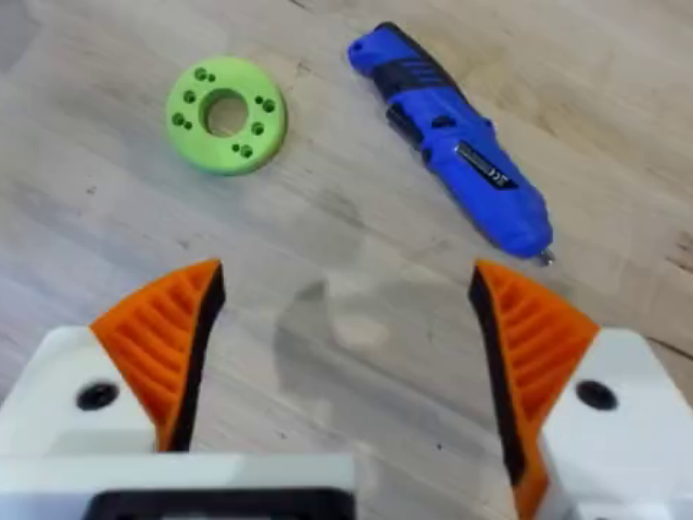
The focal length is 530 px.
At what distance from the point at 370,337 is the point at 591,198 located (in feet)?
0.677

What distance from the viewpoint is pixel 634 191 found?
1.387 ft

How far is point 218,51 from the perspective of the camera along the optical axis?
0.422 m

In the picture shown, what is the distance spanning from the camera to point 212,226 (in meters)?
0.418

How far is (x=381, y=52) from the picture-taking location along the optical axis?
38.7cm

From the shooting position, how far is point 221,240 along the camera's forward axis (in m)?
0.418

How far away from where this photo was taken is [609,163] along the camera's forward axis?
423 millimetres

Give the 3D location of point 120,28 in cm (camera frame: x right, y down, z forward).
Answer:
(-18.3, -18.8, 42.1)

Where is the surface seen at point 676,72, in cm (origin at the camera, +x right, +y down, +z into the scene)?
(26.3, -15.0, 42.6)

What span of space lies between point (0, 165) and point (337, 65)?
0.282 m

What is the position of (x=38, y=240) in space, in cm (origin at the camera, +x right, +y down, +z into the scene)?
(-24.6, -1.6, 41.6)

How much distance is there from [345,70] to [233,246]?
168 mm

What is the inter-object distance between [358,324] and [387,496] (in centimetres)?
13.5

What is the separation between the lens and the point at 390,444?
41.6 centimetres

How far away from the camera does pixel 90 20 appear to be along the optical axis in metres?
0.421

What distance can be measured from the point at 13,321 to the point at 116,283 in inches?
3.43

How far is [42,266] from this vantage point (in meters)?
0.416

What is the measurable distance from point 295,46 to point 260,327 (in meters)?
0.226
